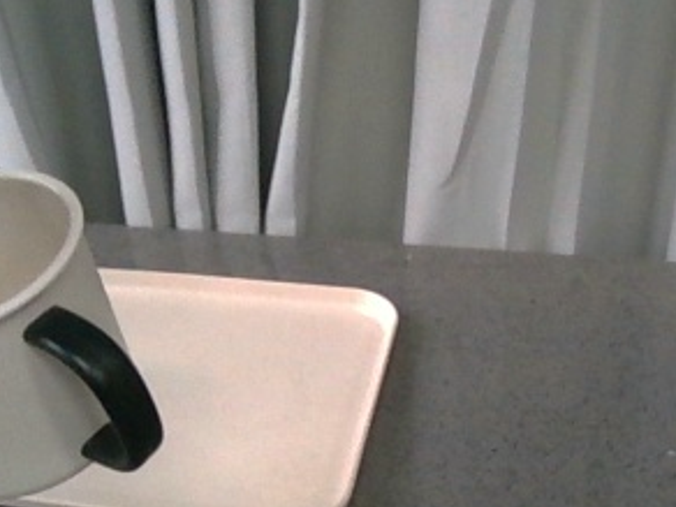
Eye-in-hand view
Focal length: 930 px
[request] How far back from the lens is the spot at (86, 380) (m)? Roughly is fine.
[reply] 0.31 m
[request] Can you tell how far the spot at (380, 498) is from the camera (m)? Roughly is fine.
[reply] 0.45 m
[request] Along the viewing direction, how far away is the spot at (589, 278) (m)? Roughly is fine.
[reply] 0.65 m
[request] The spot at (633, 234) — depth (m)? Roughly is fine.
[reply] 0.68 m
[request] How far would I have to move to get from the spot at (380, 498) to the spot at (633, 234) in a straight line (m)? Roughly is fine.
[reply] 0.33 m
